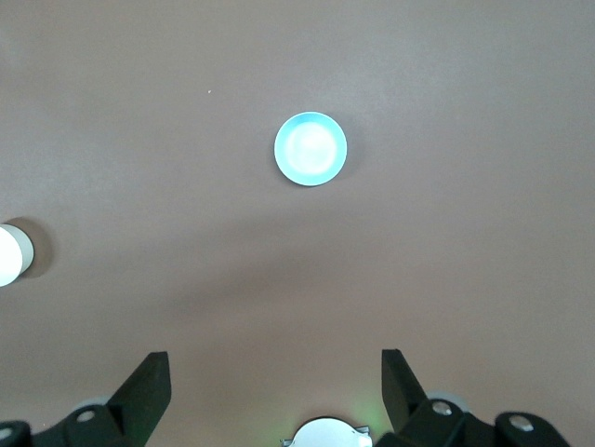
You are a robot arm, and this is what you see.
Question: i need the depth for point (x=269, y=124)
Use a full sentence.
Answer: Point (x=269, y=124) appears at a camera distance of 24.7 inches.

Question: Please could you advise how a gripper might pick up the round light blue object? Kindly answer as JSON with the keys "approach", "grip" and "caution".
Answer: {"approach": "Move over the object and come down from above with the fingers open", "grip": "Close gently on its rim or outer sides", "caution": "Keep it level while lifting, and avoid squeezing hard"}

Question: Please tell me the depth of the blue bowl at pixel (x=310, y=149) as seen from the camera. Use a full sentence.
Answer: Measured from the camera, the blue bowl at pixel (x=310, y=149) is 24.7 inches away.

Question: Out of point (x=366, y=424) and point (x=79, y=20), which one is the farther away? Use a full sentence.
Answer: As for point (x=366, y=424) and point (x=79, y=20), the farther away is point (x=366, y=424).

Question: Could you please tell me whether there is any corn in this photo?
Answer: No, there is no corn in view.

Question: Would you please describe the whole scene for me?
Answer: The camera looks down on a plain, brownish-grey surface with a small, round, light blue dish-like object on it. A white rounded object is cut off by the left edge, and another pale rounded object shows at the bottom edge. Two dark gripper fingers reach in from the bottom corners.

